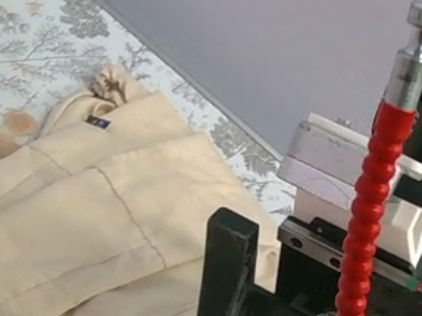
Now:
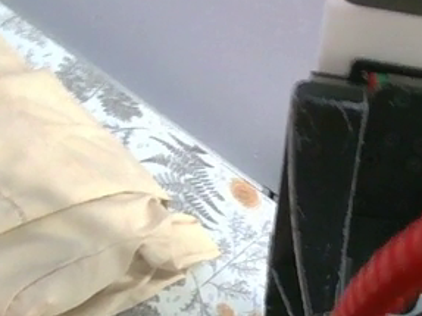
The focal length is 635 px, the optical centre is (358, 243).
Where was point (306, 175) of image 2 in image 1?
moved
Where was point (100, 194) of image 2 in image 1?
hidden
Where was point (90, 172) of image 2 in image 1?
hidden
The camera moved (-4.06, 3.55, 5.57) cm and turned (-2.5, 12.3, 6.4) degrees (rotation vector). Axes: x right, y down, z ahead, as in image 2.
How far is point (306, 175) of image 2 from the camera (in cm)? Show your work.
Match in image 1: it moved, so can't triangulate
Depth by eye ~ 18.9 cm
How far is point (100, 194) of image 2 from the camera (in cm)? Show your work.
Match in image 1: hidden, so can't triangulate
Depth by eye ~ 46.6 cm
